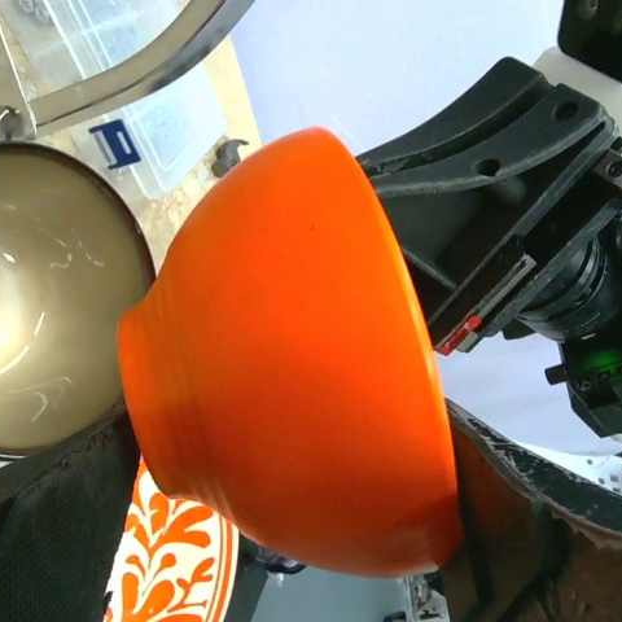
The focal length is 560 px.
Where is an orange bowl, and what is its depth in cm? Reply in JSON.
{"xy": [276, 362], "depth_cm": 9.9}
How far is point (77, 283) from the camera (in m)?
0.237
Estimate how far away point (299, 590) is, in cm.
52.9
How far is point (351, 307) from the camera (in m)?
0.096
